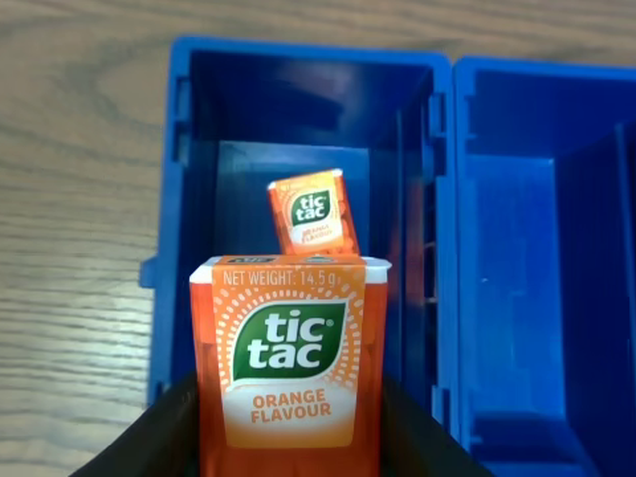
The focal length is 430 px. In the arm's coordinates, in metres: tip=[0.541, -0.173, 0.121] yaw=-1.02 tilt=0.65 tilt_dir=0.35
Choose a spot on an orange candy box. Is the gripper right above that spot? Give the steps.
Orange candy box: at (290, 365)
Spot straight below the gripper: (282, 398)
Error right in the picture ≈ -0.001 m
Error up in the picture ≈ 0.010 m
Picture right, in the arm's axes = (cos(yaw), sin(yaw)) = (cos(-1.02), sin(-1.02)) = (0.523, -0.852)
Picture up, in the arm's axes = (-sin(yaw), cos(yaw)) = (0.852, 0.523)
Move = error right × picture right + error up × picture up = -0.001 × (0.523, -0.852) + 0.010 × (0.852, 0.523) = (0.008, 0.006) m
New position = tip + move = (0.541, -0.173) + (0.008, 0.006) = (0.549, -0.167) m
Length of the move = √(0.008² + 0.006²) = 0.010 m
Lined up (within 0.02 m)? 0.010 < 0.02, so yes
